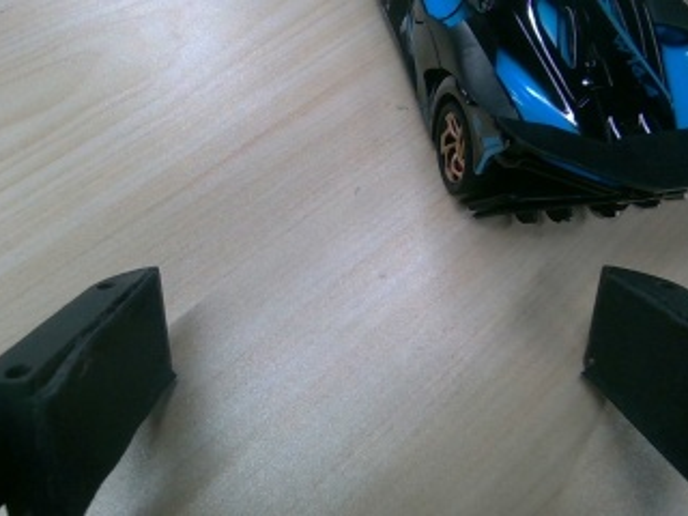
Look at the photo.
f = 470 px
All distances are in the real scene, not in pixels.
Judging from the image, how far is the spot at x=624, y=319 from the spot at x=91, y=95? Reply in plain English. About 0.146 m apart.
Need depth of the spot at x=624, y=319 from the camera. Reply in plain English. Roughly 0.080 m.
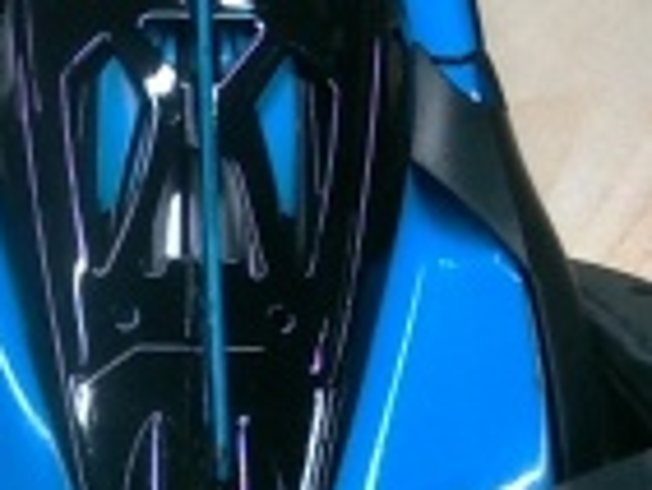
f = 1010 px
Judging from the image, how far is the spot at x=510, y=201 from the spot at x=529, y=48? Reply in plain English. About 0.066 m apart.
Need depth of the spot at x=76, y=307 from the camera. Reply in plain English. Roughly 0.072 m.
